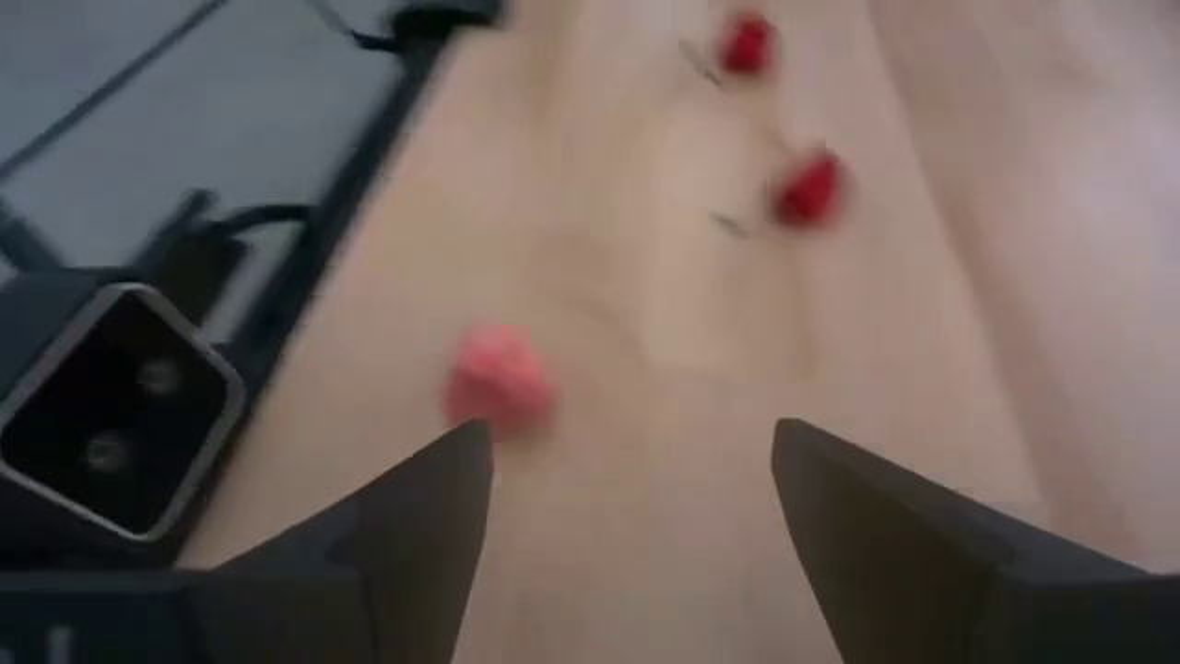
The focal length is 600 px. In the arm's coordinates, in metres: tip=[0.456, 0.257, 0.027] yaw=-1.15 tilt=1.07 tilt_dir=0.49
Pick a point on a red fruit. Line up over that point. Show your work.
Red fruit: pixel (808, 192)
Spot straight below the gripper: (649, 518)
Error right in the picture ≈ 0.058 m
Error up in the picture ≈ 0.103 m
Picture right, in the arm's axes = (cos(yaw), sin(yaw)) = (cos(-1.15), sin(-1.15)) = (0.408, -0.913)
Picture up, in the arm's axes = (-sin(yaw), cos(yaw)) = (0.913, 0.408)
Move = error right * picture right + error up * picture up = 0.058 * (0.408, -0.913) + 0.103 * (0.913, 0.408) = (0.118, -0.011) m
Target = tip + move = (0.456, 0.257) + (0.118, -0.011) = (0.574, 0.246) m
Length of the move = sqrt(0.118^2 + (-0.011)^2) = 0.119 m
Lined up already (within 0.02 m)? 0.119 >= 0.02, so no
